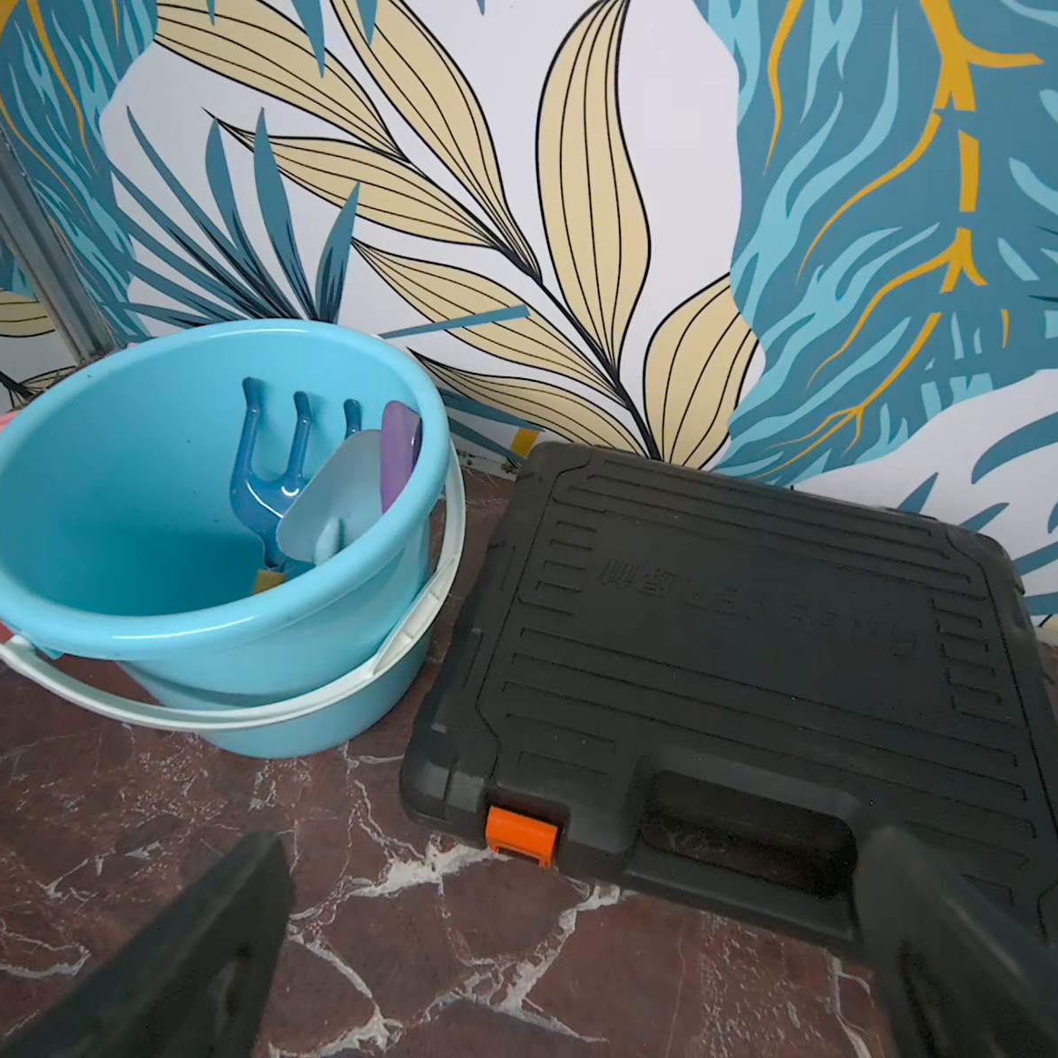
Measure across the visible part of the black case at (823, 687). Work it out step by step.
Physical size ≈ 27.7 cm
Edge pixels: (757, 921), (875, 509)
Size in the image = √((875 − 757)² + (921 − 509)²) = 429 px
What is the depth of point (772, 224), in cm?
38.4
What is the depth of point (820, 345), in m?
0.423
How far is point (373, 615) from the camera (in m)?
0.303
